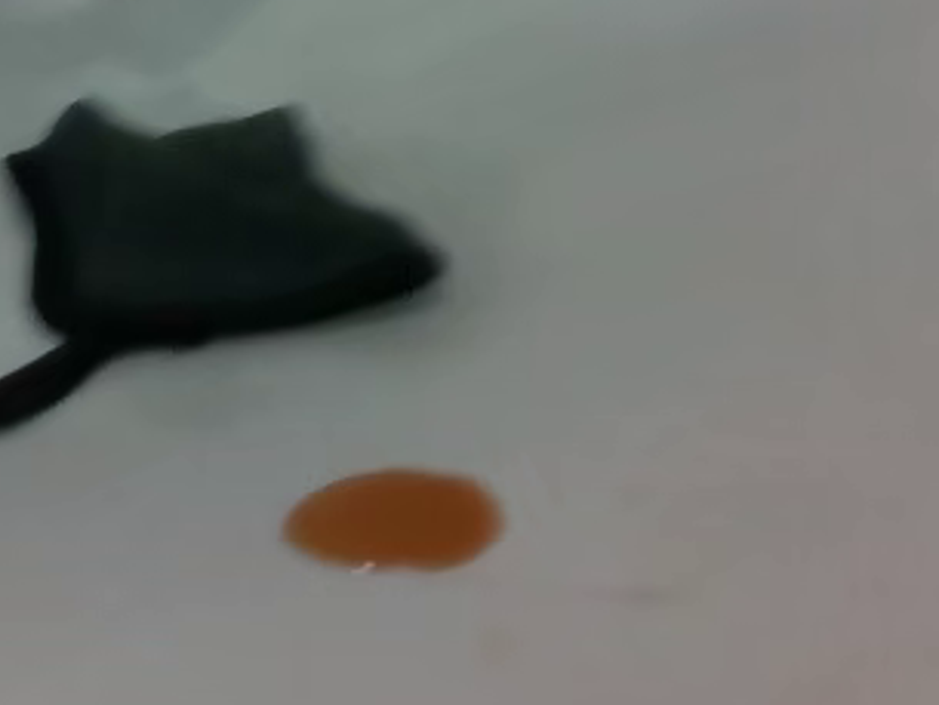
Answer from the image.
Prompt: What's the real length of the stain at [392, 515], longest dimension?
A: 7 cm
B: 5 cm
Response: B

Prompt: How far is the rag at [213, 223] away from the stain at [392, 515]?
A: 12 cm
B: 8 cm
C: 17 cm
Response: A

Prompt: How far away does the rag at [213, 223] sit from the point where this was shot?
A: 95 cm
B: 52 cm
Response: B

